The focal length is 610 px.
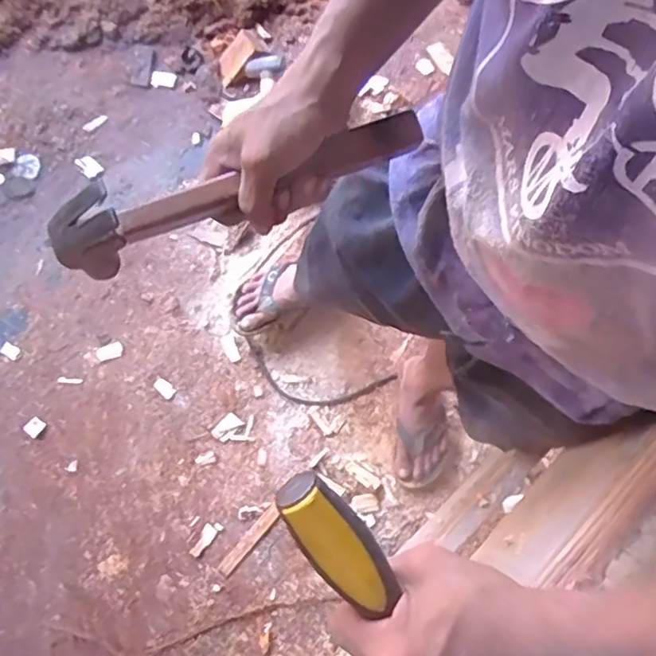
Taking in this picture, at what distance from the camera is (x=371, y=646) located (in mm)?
302

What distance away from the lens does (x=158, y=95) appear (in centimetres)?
149.0

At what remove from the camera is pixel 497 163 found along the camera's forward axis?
34.8cm

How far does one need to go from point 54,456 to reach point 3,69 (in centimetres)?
93.7

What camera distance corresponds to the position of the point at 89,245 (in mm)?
405

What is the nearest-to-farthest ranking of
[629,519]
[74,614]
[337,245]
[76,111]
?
[629,519]
[337,245]
[74,614]
[76,111]

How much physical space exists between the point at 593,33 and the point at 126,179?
1.36 m

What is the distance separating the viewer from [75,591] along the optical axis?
46.37 inches

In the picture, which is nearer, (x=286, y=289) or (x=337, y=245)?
(x=337, y=245)

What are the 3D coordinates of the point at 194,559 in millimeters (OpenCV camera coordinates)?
(-261, 452, 1197)

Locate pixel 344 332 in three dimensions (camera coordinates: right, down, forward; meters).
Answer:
(0.035, 0.009, 1.321)

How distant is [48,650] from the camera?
3.755 ft

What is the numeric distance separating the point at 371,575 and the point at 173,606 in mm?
1015

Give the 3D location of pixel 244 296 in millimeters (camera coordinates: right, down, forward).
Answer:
(-171, -64, 1246)

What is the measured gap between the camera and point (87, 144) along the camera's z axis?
4.793 feet

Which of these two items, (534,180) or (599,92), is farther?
(534,180)

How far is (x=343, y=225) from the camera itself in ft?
2.05

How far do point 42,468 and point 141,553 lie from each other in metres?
0.27

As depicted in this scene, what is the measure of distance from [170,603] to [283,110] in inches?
41.71

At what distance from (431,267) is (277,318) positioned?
2.590ft

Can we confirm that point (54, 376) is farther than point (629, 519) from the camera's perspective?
Yes

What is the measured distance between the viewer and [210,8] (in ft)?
4.83

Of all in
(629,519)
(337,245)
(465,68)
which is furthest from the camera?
(337,245)
